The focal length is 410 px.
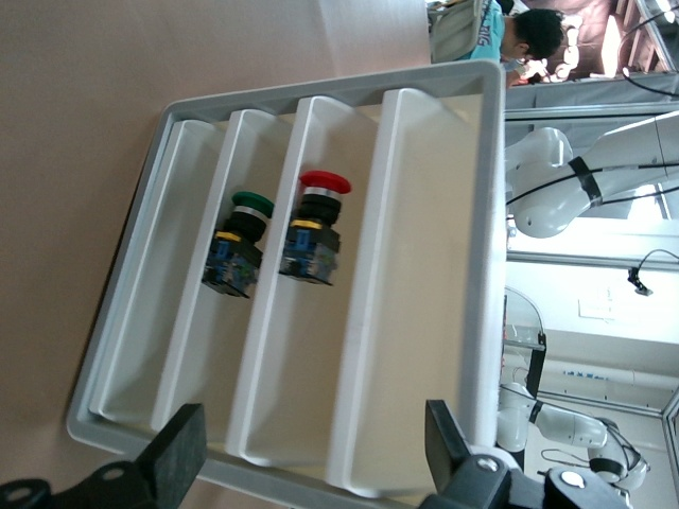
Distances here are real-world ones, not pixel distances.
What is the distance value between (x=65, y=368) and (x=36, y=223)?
0.109 m

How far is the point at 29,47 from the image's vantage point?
10.61 inches

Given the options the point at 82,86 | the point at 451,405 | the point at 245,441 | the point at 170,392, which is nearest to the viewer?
the point at 451,405

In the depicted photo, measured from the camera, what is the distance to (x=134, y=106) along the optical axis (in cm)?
34.3

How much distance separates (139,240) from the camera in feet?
1.087

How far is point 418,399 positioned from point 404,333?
4.0cm

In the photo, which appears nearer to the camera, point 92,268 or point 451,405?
point 451,405

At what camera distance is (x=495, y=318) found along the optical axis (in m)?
0.244

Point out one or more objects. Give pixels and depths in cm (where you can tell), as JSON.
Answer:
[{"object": "green-capped button", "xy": [239, 245], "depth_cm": 29.8}, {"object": "shallow white plastic drawer", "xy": [319, 350]}]

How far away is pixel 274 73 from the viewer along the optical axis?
20.88 inches

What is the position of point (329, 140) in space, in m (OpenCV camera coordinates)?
(-0.010, -0.092, 0.320)

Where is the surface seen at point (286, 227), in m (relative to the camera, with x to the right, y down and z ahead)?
(-0.037, -0.021, 0.276)

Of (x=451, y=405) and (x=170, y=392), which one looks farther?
(x=170, y=392)

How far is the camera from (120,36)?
32.6 cm

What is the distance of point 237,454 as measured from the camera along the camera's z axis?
0.791 ft

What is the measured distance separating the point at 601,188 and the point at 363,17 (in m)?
0.622

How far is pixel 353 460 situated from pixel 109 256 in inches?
9.86

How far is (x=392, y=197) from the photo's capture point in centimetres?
26.4
